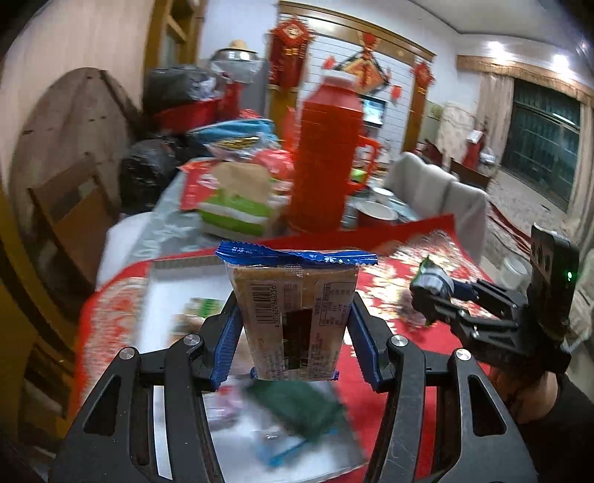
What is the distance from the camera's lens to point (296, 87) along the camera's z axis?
2.427 m

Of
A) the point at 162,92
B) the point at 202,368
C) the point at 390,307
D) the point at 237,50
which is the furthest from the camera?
the point at 237,50

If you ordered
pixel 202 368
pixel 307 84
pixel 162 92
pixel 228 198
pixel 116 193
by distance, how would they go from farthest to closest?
pixel 307 84, pixel 162 92, pixel 116 193, pixel 228 198, pixel 202 368

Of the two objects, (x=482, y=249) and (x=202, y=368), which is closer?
(x=202, y=368)

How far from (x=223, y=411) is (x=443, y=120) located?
453.9cm

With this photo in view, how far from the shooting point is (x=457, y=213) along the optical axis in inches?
23.11

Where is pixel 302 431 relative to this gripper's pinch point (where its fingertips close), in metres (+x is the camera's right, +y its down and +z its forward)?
(0.007, 0.135, 0.026)

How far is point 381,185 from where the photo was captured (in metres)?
0.941

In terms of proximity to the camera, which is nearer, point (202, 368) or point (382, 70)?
point (202, 368)

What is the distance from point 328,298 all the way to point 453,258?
1.870 ft

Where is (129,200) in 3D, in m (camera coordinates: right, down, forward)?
(-0.661, -0.175, 0.730)

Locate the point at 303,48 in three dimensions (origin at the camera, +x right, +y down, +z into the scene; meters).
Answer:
(0.114, -2.459, 2.109)

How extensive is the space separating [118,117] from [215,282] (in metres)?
1.311

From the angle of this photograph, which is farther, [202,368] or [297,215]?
[297,215]

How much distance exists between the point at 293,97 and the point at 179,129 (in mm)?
1971

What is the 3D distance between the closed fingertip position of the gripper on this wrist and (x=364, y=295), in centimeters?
27.1

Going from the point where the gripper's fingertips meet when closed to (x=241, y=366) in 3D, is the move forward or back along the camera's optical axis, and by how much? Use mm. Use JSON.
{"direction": "forward", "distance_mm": 77}

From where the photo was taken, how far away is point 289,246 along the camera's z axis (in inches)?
16.05

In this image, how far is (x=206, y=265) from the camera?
0.350 metres

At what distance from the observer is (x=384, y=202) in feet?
1.651

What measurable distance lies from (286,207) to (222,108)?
1076mm

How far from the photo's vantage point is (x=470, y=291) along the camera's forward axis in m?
0.179

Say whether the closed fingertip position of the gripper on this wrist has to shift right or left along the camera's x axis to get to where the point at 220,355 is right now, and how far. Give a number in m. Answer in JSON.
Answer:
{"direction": "left", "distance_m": 0.026}

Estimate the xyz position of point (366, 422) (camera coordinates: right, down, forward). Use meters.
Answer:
(0.081, 0.202, 0.190)

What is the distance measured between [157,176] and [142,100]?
2.805ft

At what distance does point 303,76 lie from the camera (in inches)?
93.07

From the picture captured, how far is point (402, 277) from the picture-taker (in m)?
0.418
